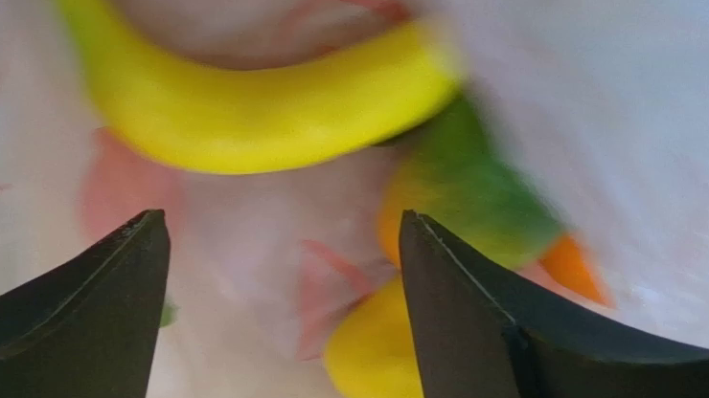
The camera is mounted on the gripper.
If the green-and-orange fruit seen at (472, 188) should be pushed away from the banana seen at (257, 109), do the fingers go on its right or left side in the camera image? left
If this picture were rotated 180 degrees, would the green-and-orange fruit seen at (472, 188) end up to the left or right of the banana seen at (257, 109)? left
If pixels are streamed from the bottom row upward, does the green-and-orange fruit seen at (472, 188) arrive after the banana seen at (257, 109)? no
